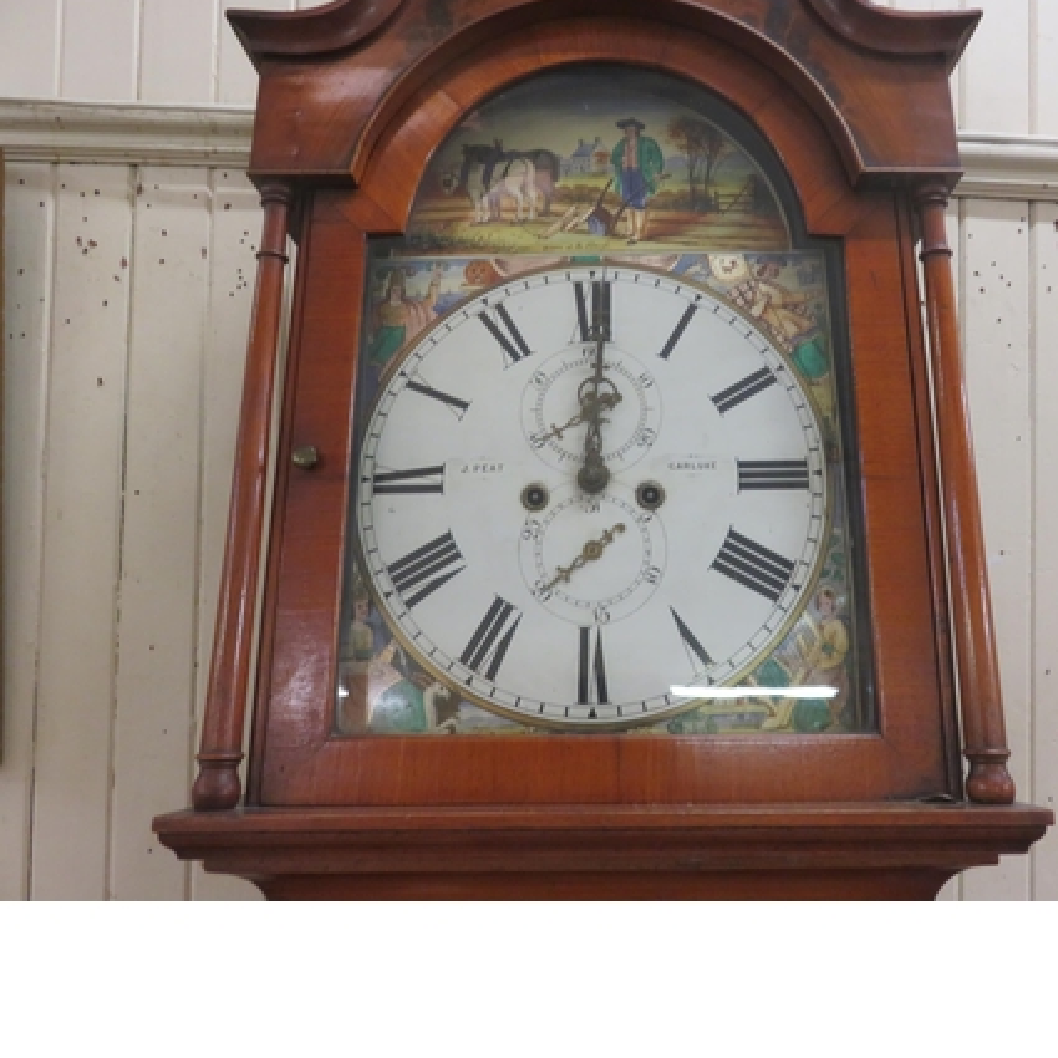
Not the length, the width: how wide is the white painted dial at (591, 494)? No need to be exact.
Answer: 0.3m.
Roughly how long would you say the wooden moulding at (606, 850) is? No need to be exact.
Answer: 0.6m.
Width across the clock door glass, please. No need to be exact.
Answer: 0.3m.
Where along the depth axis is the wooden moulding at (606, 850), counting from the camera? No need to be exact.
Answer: 1.5m.
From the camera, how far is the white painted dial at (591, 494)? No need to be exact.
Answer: 1.6m.
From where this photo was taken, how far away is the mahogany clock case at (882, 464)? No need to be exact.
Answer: 1.6m.
